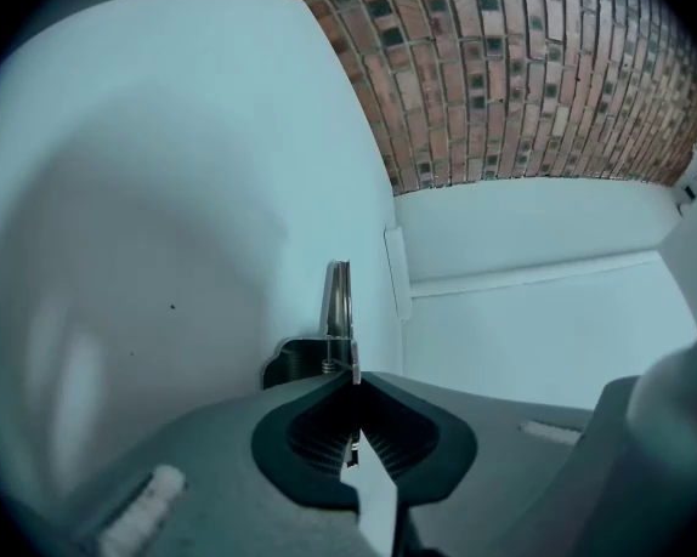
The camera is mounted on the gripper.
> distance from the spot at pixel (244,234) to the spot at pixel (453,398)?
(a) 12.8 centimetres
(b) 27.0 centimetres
a
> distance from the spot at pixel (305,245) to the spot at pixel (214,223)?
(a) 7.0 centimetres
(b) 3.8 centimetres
a
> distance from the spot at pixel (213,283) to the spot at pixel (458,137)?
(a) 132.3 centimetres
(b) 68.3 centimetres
b
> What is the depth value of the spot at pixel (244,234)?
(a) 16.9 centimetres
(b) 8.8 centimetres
b
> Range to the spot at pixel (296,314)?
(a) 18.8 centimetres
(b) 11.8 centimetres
b
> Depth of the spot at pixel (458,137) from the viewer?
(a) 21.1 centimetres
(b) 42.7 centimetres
b
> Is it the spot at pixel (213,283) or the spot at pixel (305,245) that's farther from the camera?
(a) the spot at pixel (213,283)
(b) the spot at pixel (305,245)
b
